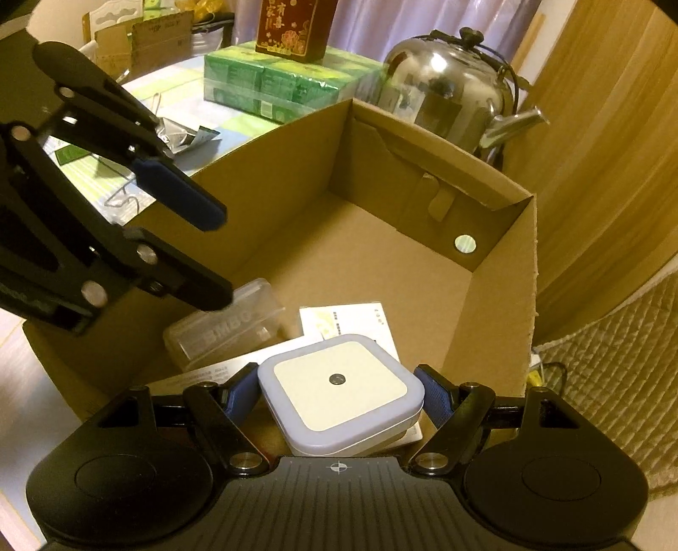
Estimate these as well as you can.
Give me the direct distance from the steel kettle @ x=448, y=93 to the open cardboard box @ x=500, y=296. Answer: approximately 31.9 cm
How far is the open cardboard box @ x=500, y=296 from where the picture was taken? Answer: approximately 22.8 cm
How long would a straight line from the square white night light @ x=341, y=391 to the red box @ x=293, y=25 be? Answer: approximately 50.8 cm
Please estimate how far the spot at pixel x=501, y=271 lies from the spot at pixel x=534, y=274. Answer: approximately 7.5 cm
